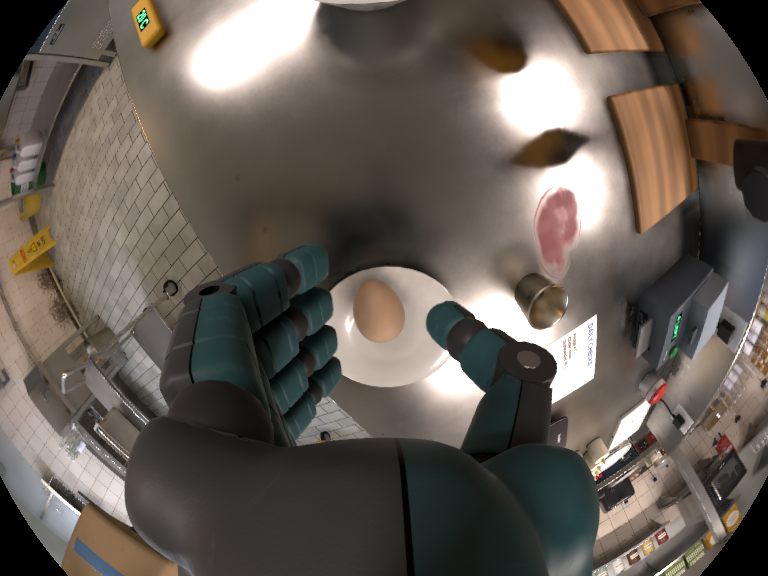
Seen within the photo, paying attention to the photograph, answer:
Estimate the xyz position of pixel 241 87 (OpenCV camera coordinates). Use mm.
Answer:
(-125, -175, 152)

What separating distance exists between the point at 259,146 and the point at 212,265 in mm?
1271

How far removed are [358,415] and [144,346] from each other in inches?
65.94

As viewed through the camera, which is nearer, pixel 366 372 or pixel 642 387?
pixel 366 372

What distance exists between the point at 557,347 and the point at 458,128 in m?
0.283

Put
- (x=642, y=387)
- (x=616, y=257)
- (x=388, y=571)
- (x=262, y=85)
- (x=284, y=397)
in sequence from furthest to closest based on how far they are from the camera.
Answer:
(x=642, y=387) > (x=616, y=257) > (x=262, y=85) > (x=284, y=397) > (x=388, y=571)

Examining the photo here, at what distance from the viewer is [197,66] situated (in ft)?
0.438

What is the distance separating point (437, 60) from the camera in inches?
5.89

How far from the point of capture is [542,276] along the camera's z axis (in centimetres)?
21.9

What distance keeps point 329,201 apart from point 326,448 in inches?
7.78

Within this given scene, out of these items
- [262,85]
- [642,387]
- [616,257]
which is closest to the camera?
[262,85]

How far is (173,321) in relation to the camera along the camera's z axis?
1313 mm

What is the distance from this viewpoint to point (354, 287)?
0.724 feet

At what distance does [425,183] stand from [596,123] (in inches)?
8.10

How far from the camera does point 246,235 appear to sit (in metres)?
0.212

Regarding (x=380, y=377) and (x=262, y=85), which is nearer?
(x=262, y=85)

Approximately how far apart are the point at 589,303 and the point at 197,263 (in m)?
1.572

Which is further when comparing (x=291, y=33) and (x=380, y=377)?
(x=380, y=377)

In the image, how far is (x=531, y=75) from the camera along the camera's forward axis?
5.85 inches

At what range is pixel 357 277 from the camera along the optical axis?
0.704 ft

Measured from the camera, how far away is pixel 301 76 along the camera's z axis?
15.4cm

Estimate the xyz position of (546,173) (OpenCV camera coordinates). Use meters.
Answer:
(0.151, -0.106, 0.189)

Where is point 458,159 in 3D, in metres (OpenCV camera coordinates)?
(0.061, -0.106, 0.188)
